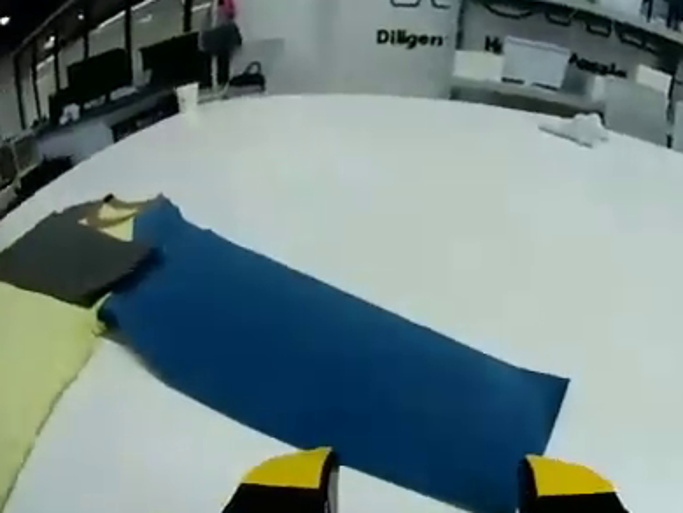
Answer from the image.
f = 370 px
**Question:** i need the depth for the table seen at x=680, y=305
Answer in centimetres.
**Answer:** 20.5 centimetres.

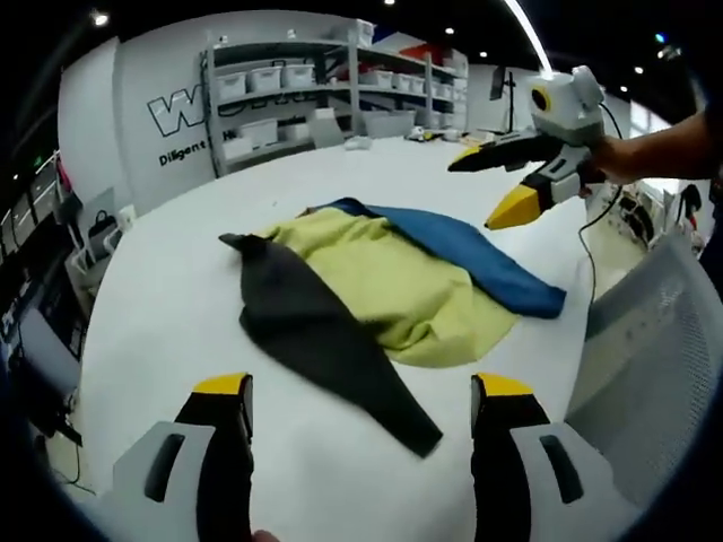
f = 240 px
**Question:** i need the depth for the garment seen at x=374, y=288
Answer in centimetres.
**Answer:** 23.6 centimetres.

